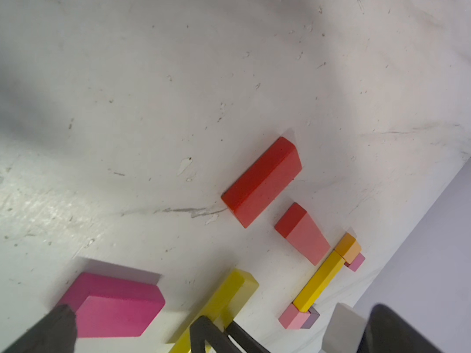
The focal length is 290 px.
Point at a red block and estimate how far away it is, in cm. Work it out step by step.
Pixel: (276, 168)
Opposite edges: (232, 213), (296, 148)
Apparent span = √((296 - 232)² + (213 - 148)²) = 91 px
True span ≈ 6.0 cm
Depth = focal length × true span / apparent span = 290 × 6.0 / 91 = 19.1 cm
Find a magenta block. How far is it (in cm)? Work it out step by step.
Pixel: (116, 306)
Opposite edges: (59, 300), (154, 318)
Apparent span = √((154 - 59)² + (318 - 300)²) = 97 px
True span ≈ 6.0 cm
Depth = focal length × true span / apparent span = 290 × 6.0 / 97 = 17.9 cm
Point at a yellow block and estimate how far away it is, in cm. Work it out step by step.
Pixel: (329, 268)
Opposite edges: (298, 309), (340, 255)
Apparent span = √((340 - 298)² + (309 - 255)²) = 68 px
True span ≈ 9.0 cm
Depth = focal length × true span / apparent span = 290 × 9.0 / 68 = 38.4 cm
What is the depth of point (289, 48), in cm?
17.4
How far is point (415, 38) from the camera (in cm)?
26.4
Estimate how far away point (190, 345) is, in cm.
22.7
